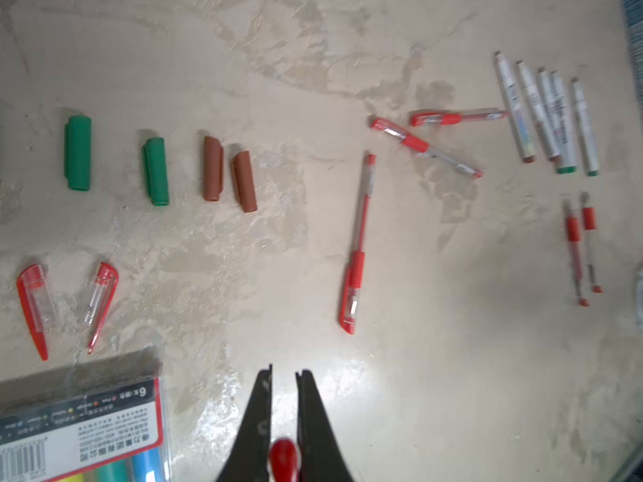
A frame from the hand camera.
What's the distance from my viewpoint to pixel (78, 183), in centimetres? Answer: 14.7 cm.
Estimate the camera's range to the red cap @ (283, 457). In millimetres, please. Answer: It's about 77 mm away.
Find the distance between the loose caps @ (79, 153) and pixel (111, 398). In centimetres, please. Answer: Roughly 13.9 cm in a straight line.
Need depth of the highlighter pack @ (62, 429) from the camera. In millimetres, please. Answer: Estimated at 132 mm.
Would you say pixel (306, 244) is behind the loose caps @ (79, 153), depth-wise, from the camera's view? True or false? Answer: true
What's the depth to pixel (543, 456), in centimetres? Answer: That's 36.2 cm.
